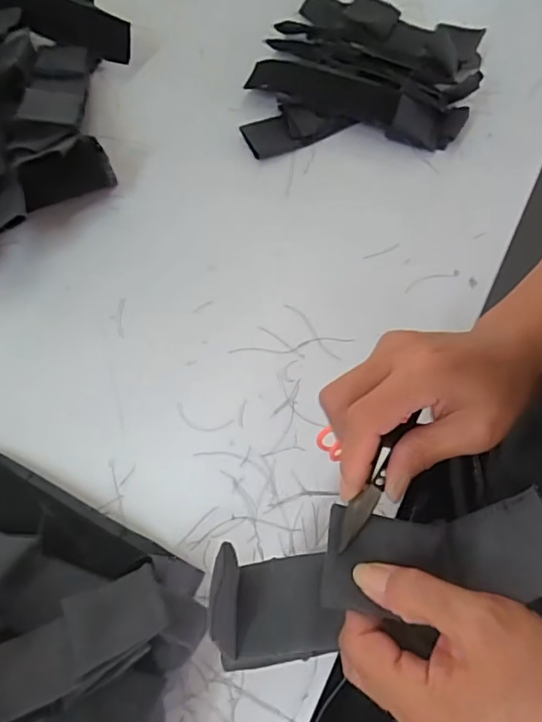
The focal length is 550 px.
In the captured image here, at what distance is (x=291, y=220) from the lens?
510 mm

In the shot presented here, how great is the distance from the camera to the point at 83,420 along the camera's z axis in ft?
1.423

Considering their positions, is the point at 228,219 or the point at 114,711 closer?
the point at 114,711

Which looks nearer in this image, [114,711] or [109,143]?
[114,711]

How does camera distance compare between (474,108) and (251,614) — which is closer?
(251,614)

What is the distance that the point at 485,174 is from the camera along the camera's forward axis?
53.5 cm

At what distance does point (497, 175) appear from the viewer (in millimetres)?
535

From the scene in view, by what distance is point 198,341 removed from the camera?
0.462 m

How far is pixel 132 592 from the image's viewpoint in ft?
1.054

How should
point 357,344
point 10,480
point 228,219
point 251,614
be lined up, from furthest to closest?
point 228,219, point 357,344, point 10,480, point 251,614

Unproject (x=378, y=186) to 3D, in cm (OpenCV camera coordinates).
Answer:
(10.3, -16.7, 52.4)

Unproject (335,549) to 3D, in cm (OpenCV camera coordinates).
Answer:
(2.9, 8.6, 25.2)

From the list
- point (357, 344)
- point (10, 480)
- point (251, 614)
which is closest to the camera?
point (251, 614)

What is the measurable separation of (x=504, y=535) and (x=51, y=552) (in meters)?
0.280

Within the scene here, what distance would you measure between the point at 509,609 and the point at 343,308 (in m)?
0.291

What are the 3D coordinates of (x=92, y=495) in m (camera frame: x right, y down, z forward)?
(-0.131, 0.098, 0.412)

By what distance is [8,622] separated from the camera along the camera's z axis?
33.2 cm

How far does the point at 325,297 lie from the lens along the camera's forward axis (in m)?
0.475

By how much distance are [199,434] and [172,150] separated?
0.280 meters

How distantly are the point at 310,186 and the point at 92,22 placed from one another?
269 mm

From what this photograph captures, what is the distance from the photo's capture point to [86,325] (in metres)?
0.462

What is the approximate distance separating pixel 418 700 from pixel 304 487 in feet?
0.678

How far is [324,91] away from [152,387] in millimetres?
326
